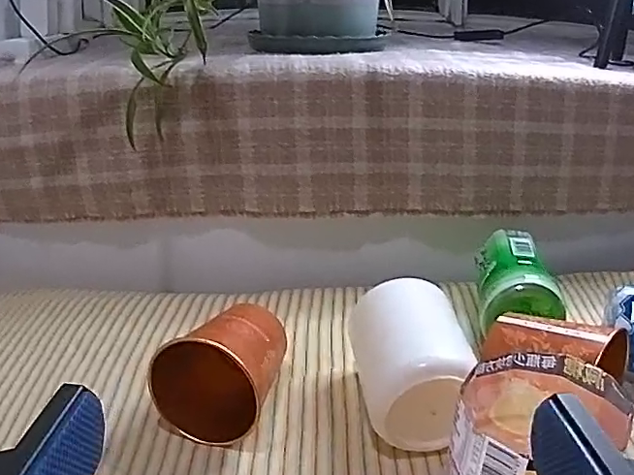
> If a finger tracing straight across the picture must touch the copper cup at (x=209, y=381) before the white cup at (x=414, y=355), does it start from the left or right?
left
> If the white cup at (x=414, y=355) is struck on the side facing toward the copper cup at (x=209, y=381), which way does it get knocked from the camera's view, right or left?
right
